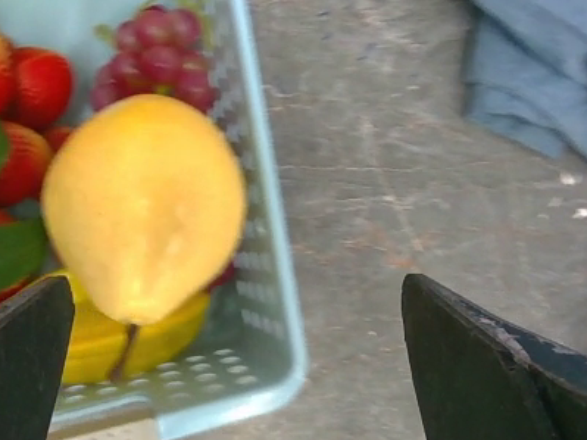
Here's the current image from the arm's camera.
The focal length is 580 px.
Q1. Depth estimate for the basket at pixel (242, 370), please. A rough figure will do. Reply in plain English.
A1. The camera is 256 mm from the basket.

Q2. Is the basket left or right of the gripper, and by how much? A rough figure will do. Reply in plain English.
A2. My estimate is 2 mm to the right.

